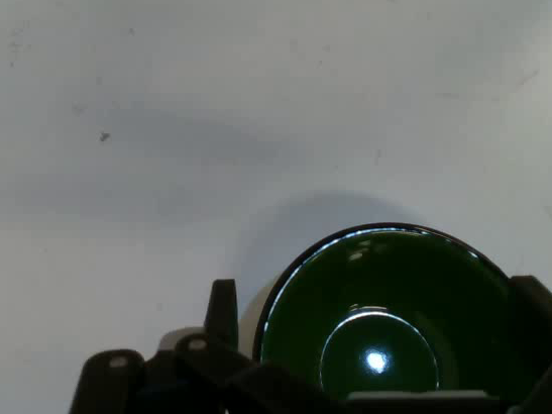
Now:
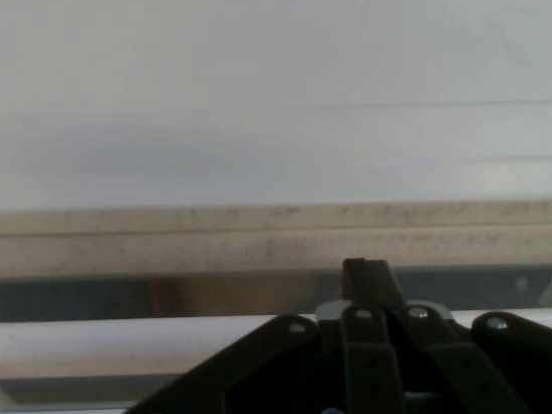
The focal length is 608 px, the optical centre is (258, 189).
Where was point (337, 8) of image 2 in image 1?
out of view
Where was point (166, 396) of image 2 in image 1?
on the gripper
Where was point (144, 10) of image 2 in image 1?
out of view
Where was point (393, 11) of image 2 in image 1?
out of view
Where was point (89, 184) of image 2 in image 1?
out of view
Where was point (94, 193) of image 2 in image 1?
out of view
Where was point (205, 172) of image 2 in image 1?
out of view
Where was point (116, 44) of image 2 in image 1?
out of view
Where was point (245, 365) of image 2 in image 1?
on the gripper
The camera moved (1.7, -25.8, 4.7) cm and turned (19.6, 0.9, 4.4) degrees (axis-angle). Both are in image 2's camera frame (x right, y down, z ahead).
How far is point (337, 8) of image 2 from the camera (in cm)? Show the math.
Same point in image 1: out of view, so can't triangulate
Depth ≈ 32.8 cm
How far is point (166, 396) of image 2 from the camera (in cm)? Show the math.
Same point in image 1: it moves with the camera, so can't triangulate
Depth ≈ 10.9 cm
